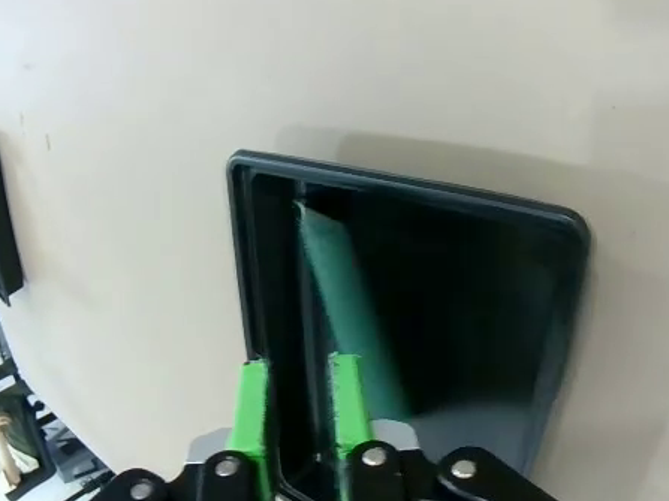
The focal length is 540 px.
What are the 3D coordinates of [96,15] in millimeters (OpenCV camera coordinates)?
(-145, -144, 289)

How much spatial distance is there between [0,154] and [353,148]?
439mm

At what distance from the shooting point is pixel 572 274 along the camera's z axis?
0.138m

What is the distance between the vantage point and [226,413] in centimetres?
33.9

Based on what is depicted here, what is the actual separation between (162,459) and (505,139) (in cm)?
42.0

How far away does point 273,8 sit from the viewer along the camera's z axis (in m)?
0.206

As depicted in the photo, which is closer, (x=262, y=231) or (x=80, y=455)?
(x=262, y=231)

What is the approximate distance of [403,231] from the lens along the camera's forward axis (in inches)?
7.99

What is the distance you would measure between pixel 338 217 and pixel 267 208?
0.029m

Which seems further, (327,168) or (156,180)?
(156,180)

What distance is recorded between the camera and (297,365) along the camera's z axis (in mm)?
259

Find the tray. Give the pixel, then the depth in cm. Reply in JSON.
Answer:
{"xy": [416, 190], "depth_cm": 16.2}

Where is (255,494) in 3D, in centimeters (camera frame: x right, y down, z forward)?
(-1.5, 4.5, 9.2)

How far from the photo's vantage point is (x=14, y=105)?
41.2cm

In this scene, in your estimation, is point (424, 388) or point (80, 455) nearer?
point (424, 388)

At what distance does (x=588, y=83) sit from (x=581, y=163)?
0.025 m

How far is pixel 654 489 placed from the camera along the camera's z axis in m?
0.168

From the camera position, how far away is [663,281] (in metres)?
0.148
